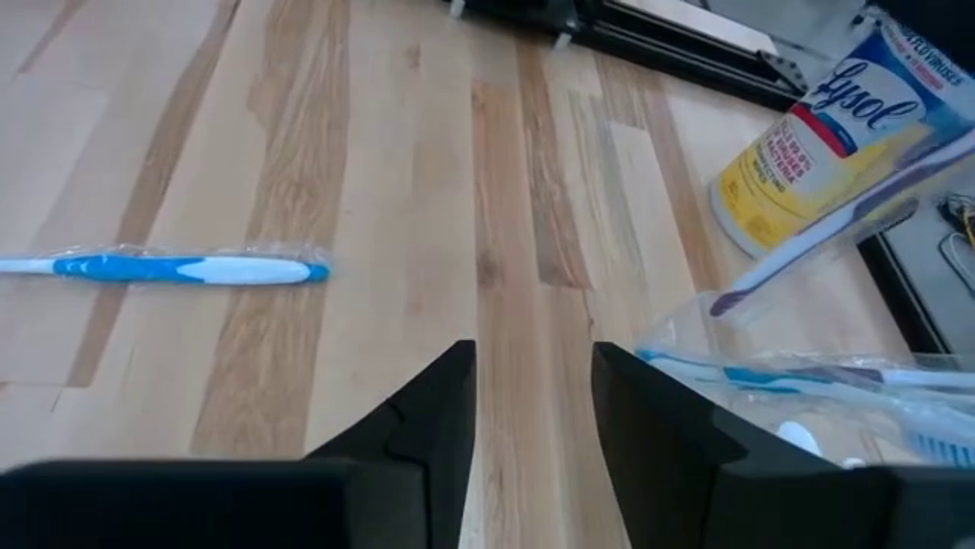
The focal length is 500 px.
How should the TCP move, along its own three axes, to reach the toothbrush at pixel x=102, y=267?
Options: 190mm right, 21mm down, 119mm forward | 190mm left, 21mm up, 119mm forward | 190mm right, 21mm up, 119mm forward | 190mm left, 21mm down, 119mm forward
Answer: 190mm left, 21mm down, 119mm forward
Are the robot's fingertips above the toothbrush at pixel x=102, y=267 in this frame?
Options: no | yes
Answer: no
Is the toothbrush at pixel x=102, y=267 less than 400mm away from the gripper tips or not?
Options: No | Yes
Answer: Yes
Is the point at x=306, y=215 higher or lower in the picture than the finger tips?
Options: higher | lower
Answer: higher
